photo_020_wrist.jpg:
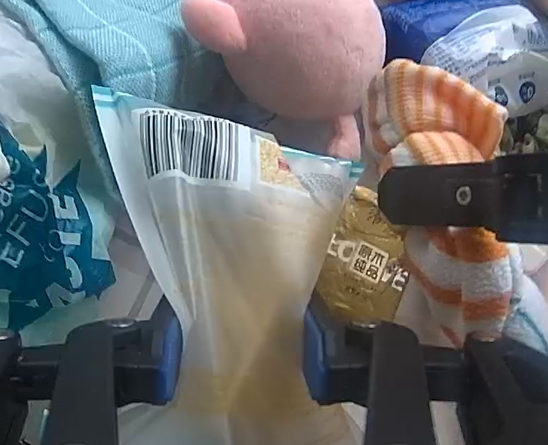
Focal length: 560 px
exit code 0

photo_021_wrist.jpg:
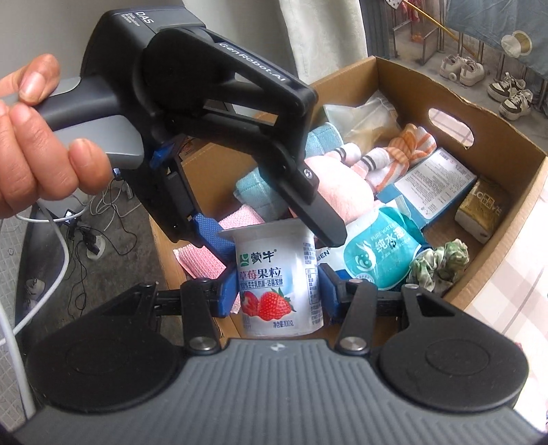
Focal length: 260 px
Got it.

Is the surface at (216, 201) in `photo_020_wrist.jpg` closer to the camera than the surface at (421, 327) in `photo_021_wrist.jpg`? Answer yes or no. No.
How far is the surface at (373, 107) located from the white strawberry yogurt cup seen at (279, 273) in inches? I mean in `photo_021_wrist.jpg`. 12.2 inches.
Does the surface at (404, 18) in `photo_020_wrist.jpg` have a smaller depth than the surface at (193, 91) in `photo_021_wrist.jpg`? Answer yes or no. No.
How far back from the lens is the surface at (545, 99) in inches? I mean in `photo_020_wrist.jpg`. 12.8 inches.
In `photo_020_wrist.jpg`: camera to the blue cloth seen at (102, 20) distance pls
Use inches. 8.4 inches.
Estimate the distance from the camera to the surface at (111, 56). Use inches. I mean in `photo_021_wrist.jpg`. 3.8 inches.
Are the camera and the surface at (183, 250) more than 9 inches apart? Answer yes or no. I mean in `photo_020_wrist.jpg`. No.
